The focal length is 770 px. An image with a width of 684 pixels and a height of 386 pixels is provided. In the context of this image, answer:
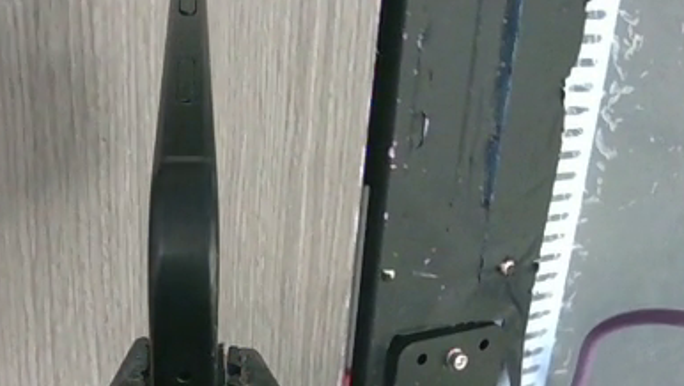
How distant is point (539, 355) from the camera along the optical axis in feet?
1.444

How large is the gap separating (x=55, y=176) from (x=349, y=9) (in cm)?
13.3

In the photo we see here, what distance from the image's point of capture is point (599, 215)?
1.424ft

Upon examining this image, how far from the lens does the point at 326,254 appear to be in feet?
1.114

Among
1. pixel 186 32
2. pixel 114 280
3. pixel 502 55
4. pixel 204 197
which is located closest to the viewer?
pixel 204 197

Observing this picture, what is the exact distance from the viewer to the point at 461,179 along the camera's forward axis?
372mm

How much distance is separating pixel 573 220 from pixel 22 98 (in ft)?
0.952

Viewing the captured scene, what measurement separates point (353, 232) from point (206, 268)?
26.2 centimetres

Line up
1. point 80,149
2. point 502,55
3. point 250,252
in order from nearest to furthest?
point 80,149
point 250,252
point 502,55

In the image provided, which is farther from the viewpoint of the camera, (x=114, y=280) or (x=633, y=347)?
(x=633, y=347)

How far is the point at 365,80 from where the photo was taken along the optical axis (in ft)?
1.076

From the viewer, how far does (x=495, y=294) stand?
403 millimetres

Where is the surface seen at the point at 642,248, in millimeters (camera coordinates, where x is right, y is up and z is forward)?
(167, -33, 465)

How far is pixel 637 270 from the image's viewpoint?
0.468 m

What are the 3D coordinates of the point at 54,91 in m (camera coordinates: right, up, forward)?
(-0.098, 0.035, 0.253)

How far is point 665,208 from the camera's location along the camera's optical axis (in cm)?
46.7

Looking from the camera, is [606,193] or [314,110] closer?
[314,110]

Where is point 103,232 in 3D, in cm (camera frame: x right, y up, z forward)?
(-8.9, -1.5, 27.6)

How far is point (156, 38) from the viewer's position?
270mm

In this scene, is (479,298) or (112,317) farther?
(479,298)

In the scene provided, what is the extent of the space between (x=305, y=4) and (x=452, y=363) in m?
0.198

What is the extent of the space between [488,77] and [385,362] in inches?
5.56
